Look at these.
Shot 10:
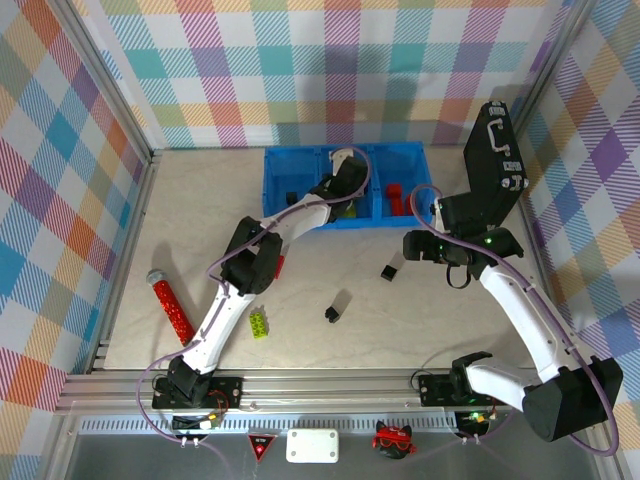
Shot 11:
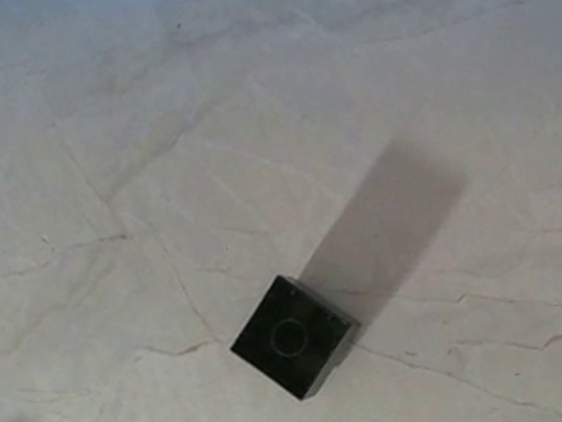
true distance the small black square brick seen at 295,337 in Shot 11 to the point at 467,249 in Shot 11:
7.0 centimeters
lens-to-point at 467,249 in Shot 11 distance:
26.4 centimeters
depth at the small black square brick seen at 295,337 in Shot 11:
25.6 centimeters
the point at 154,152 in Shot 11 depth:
30.8 centimeters
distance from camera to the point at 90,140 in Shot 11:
31.8 centimeters
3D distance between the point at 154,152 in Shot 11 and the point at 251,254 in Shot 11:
5.9 centimeters
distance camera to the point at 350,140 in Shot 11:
28.4 centimeters
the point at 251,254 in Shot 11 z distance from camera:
29.0 centimeters
